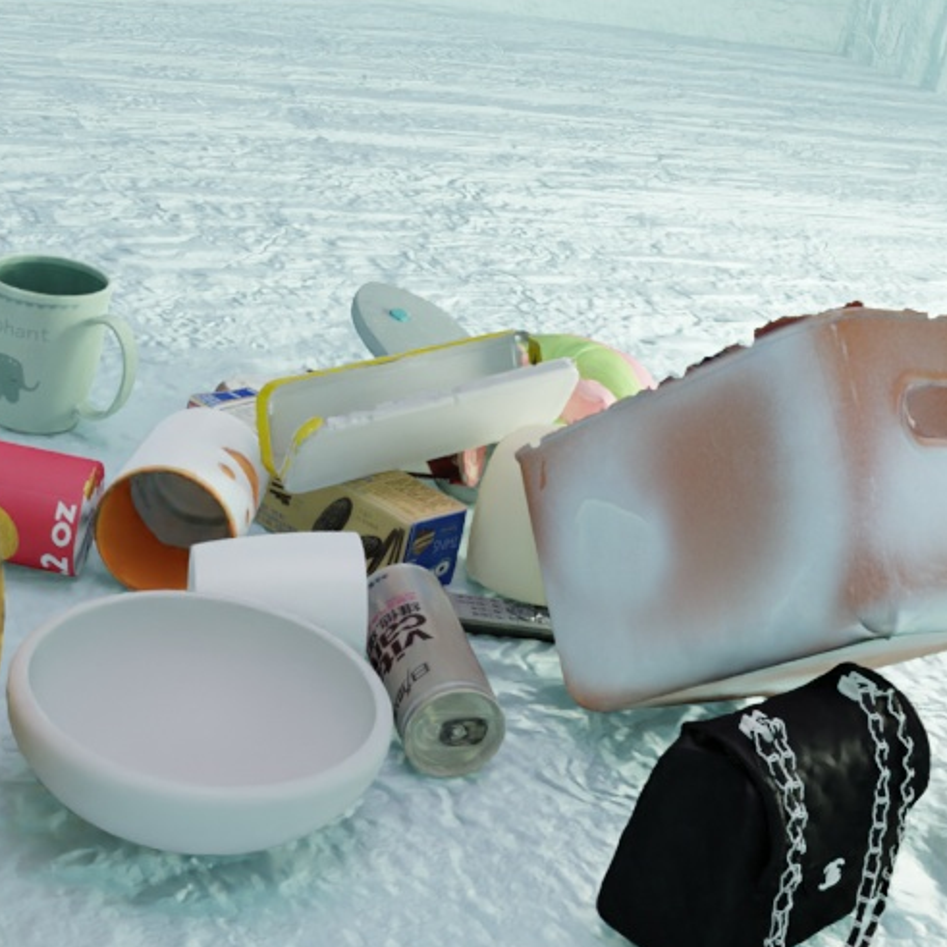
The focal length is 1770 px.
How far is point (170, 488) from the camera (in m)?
0.992
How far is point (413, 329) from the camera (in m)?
1.286
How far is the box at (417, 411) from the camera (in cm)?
108.5
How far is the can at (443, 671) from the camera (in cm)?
94.1
